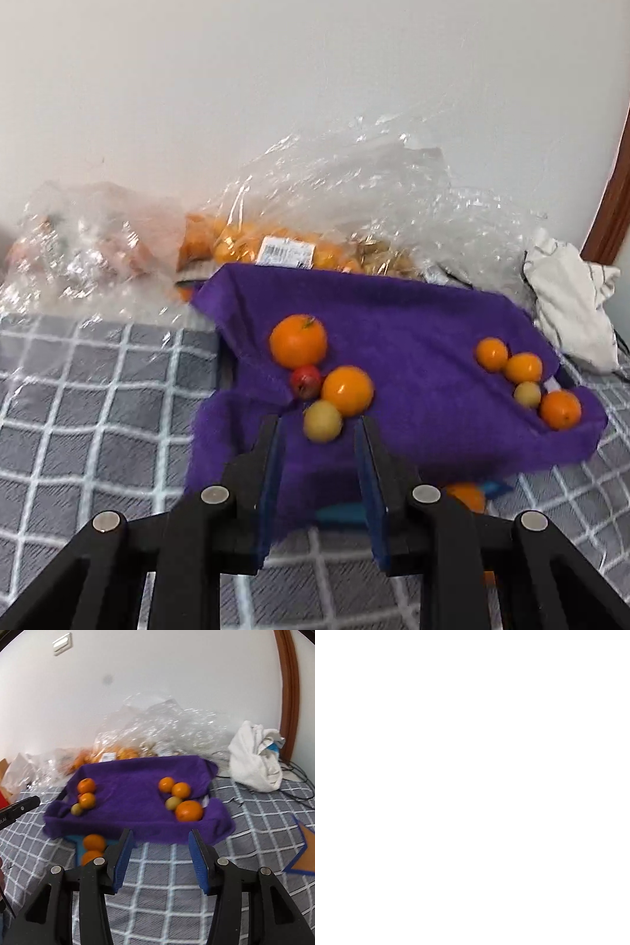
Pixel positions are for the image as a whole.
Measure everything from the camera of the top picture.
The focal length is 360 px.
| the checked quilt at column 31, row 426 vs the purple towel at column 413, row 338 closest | the checked quilt |
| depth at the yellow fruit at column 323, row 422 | 8.6 inches |
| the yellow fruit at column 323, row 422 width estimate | 1.0 inches |
